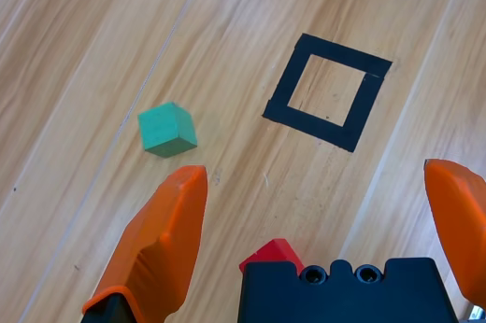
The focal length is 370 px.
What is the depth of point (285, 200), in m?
0.363
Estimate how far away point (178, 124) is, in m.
0.370
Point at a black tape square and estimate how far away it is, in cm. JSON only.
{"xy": [345, 135], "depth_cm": 36.4}
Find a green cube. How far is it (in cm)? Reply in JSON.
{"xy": [168, 135], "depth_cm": 36.2}
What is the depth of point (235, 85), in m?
0.404
